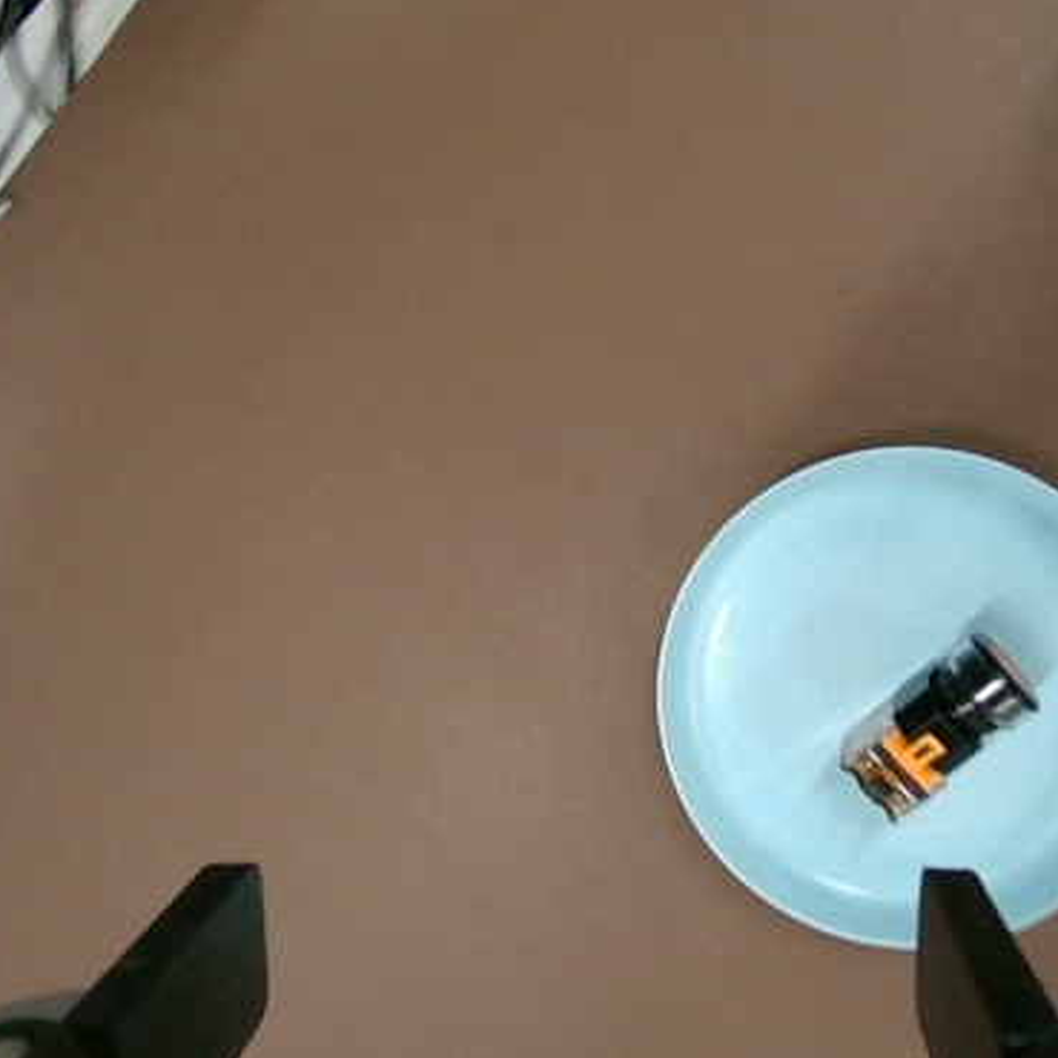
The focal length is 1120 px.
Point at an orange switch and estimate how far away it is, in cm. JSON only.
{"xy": [944, 729], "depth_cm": 38.7}
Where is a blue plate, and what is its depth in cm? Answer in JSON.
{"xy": [744, 666], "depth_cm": 42.5}
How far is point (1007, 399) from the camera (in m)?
0.417
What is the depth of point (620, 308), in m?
0.435
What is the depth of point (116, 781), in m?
0.471
